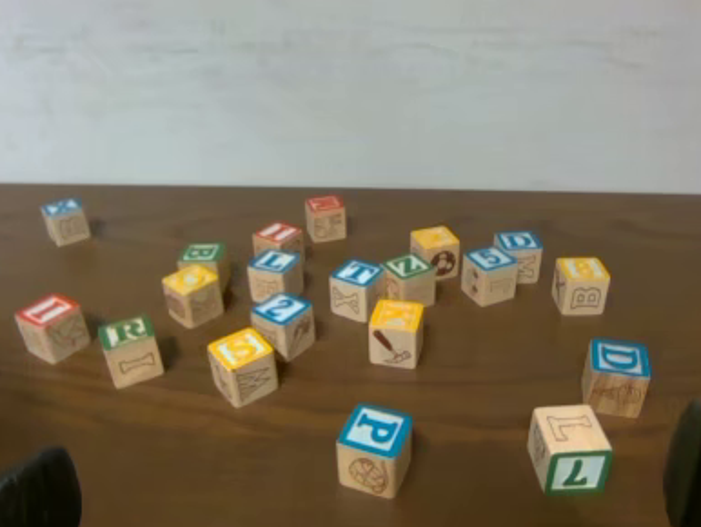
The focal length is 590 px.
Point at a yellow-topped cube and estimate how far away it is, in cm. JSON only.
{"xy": [398, 315], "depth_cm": 37.1}
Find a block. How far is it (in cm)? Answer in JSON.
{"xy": [375, 446], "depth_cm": 28.2}
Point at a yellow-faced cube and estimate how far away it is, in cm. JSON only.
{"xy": [240, 351], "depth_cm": 34.6}
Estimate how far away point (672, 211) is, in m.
0.561
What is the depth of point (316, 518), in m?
0.284
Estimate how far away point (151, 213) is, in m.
0.587
